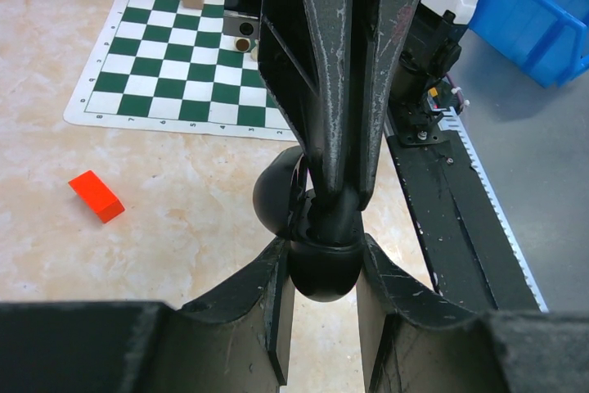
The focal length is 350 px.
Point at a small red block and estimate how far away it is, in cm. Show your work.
Pixel: (87, 184)
Opposite edges: (79, 176), (116, 216)
Size in pixels = √((116 − 79)² + (216 − 176)²) = 54 px
Real size ≈ 5.6 cm
Depth = focal length × real size ÷ size in pixels = 350 × 5.6 ÷ 54 = 36.3 cm
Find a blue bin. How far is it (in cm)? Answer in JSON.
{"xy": [555, 36], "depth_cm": 56.6}
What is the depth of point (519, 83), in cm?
62.6
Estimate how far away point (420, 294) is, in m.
0.084
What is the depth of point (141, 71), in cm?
48.5
